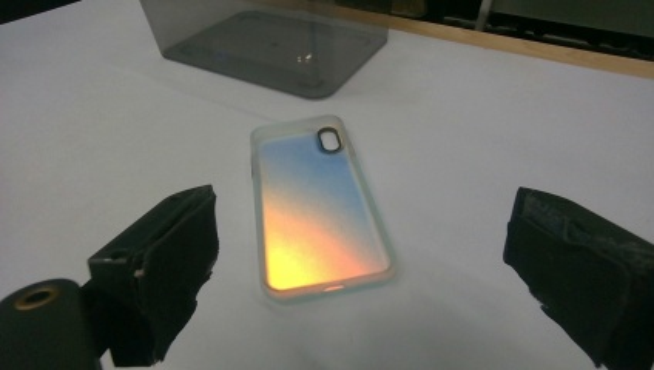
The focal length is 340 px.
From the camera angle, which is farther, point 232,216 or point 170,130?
point 170,130

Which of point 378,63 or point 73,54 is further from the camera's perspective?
point 73,54

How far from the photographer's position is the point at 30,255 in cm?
19.9

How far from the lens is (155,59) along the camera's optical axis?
0.379 meters

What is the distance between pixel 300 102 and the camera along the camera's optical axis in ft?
1.009

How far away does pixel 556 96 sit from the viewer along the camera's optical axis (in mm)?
305

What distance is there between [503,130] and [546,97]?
0.074 metres

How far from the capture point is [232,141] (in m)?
0.270

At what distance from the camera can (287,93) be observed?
1.043 feet

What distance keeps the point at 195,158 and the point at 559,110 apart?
0.308m

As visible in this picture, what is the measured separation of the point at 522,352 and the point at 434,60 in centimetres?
29.4

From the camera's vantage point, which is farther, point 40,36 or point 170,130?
point 40,36

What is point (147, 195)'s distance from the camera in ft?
0.758

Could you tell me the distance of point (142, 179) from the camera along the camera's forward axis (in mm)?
243

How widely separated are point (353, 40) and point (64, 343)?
0.312m

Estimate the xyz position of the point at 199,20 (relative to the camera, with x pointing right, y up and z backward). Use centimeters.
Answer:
(-11.9, 15.4, -31.3)

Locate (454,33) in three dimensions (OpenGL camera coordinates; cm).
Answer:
(17.4, 20.7, -45.5)

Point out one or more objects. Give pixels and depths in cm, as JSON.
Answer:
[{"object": "phone case", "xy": [321, 208], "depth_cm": 21.9}]
